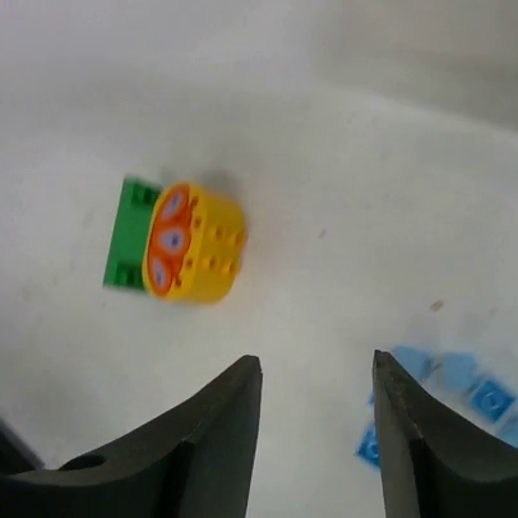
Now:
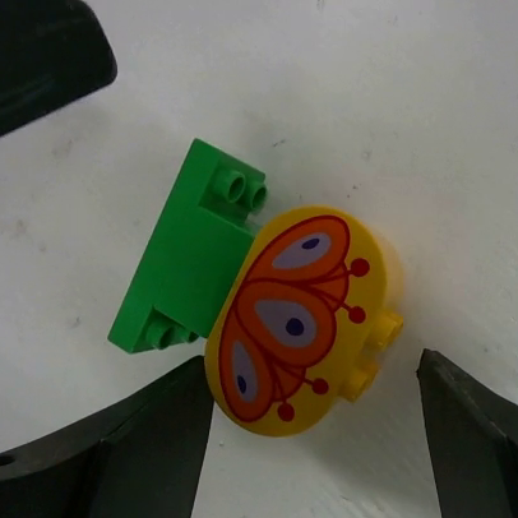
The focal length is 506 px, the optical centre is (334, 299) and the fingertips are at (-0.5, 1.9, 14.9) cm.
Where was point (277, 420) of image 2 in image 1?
[175, 288]
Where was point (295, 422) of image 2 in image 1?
[182, 286]
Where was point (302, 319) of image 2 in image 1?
[177, 235]
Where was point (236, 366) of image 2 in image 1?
[155, 270]
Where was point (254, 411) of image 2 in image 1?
[165, 287]
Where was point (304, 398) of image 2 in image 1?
[184, 272]
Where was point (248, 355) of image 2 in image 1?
[159, 262]
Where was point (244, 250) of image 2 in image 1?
[151, 216]
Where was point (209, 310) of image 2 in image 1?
[142, 250]
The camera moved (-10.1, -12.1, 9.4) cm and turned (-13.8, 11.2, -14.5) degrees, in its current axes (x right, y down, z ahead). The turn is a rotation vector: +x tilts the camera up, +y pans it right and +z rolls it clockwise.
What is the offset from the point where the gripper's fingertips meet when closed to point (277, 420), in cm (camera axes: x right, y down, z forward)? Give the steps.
In image 1: (175, 288)
Lens distortion: small
Corrected for the turn = (175, 288) rotated by (13.8, -11.2, 14.5) degrees = (73, 98)
Shift in y = 98 - 420 = -322 px
Pixels from centre = 98 - 299 = -201 px
Depth = (focal length * move down - pixels from centre * move ahead) / shift = (506 * (-12.1) - (-201) * 9.4) / (-322) = (-6122.6 - (-1889.4)) / (-322) = -4233.2 / (-322) = 13.1 cm
Right of the camera = (x - centre x) * depth / focal length = (277 - 334) * 13.1 / 506 = -1.5 cm
Down from the camera = (y - centre y) * depth / focal length = (420 - 299) * 13.1 / 506 = 3.1 cm
From the fingertips = (right, down, depth) - fingertips = (-1.5, 3.1, 13.1) - (-0.5, 1.9, 14.9) = (-1.0, 1.2, -1.8) cm
Between the fingers? yes
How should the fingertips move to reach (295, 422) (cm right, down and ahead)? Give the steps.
In image 1: (182, 286)
Lens distortion: small
Corrected for the turn = (182, 286) rotated by (13.8, -11.2, 14.5) degrees = (82, 98)
Shift in y = 98 - 422 = -324 px
Pixels from centre = 98 - 299 = -201 px
Depth = (focal length * move down - pixels from centre * move ahead) / shift = (506 * (-12.1) - (-201) * 9.4) / (-324) = (-6122.6 - (-1889.4)) / (-324) = -4233.2 / (-324) = 13.1 cm
Right of the camera = (x - centre x) * depth / focal length = (295 - 334) * 13.1 / 506 = -1.0 cm
Down from the camera = (y - centre y) * depth / focal length = (422 - 299) * 13.1 / 506 = 3.2 cm
From the fingertips = (right, down, depth) - fingertips = (-1.0, 3.2, 13.1) - (-0.5, 1.9, 14.9) = (-0.5, 1.3, -1.8) cm
Between the fingers? yes
